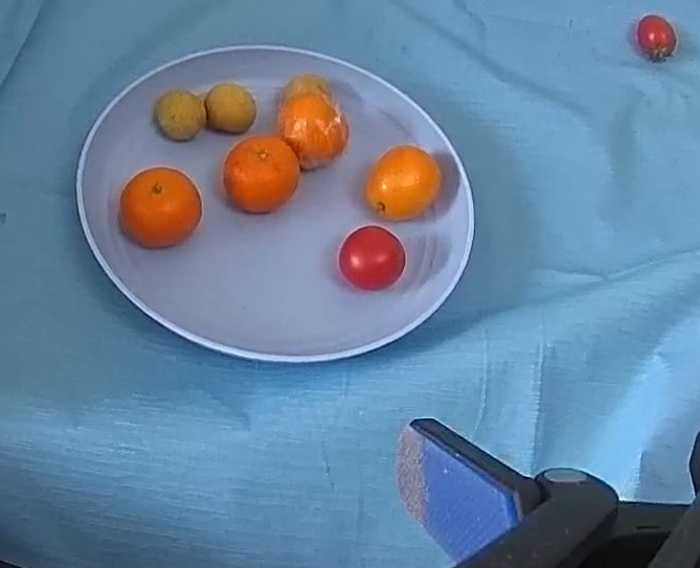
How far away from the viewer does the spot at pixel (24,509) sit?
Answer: Close to 29.3 centimetres.
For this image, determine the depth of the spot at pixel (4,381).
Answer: It's about 31.0 centimetres away.
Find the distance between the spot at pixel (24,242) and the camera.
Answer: It's about 34.7 centimetres away.
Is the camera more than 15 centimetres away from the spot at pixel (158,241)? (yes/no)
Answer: yes
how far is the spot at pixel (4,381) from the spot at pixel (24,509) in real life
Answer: It comes to 5.8 centimetres.
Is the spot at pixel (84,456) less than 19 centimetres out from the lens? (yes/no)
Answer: no
